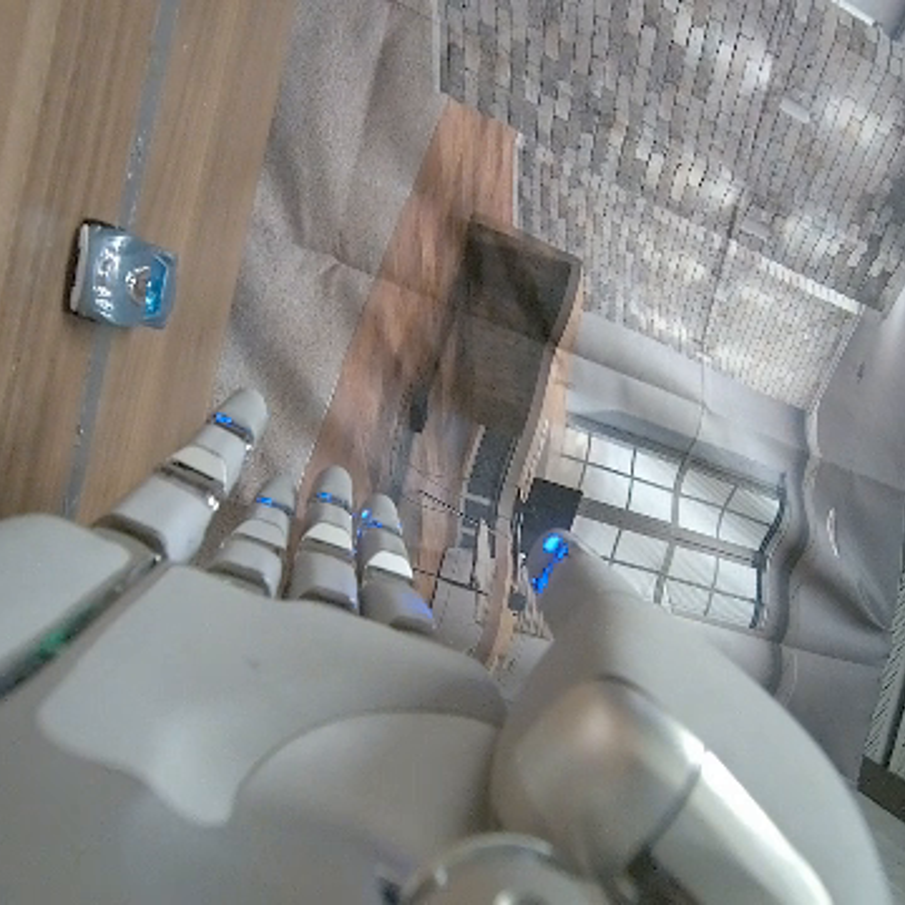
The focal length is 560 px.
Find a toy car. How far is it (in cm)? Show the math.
Pixel: (129, 272)
Edges: (114, 324), (131, 235)
Size in the image = √((131 - 114)² + (324 - 235)²) = 91 px
Real size ≈ 3.0 cm
Depth = focal length × real size / size in the image = 560 × 3.0 / 91 = 18.5 cm
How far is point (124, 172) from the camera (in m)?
0.21
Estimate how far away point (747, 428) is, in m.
0.62
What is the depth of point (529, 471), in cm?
57.4
